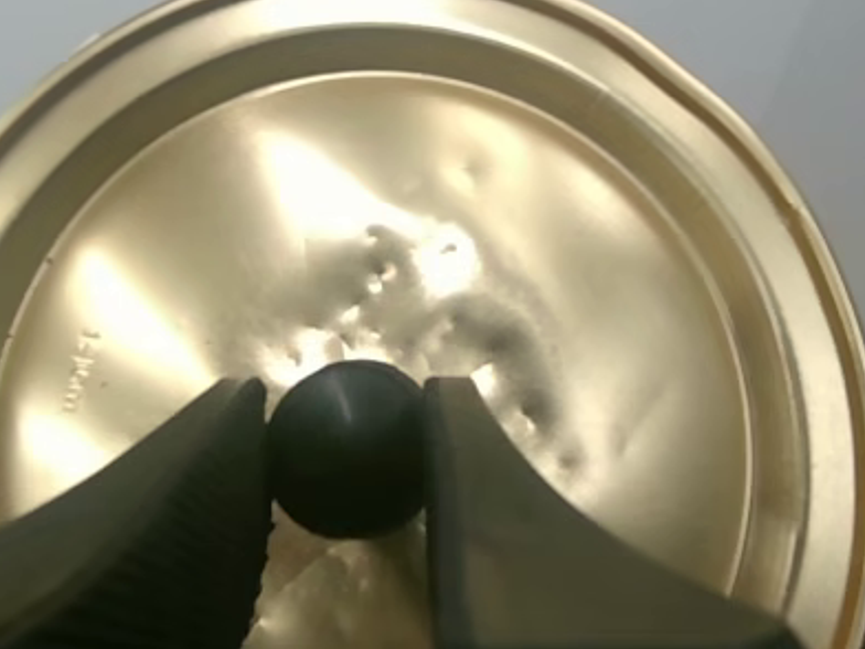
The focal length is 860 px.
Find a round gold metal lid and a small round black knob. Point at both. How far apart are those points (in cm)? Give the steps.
Round gold metal lid: pixel (429, 168), depth ≈ 15.7 cm
Small round black knob: pixel (345, 429), depth ≈ 12.0 cm
Gap in the image plane ≈ 3.9 cm
Depth gap = 15.7 − 12.0 = 3.7 cm
Straight-line distance = √(gap in the image plane² + depth gap²) = √(3.9² + 3.7²) = 5.4 cm
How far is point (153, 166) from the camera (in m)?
0.159
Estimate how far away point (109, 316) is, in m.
0.153
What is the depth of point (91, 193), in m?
0.157
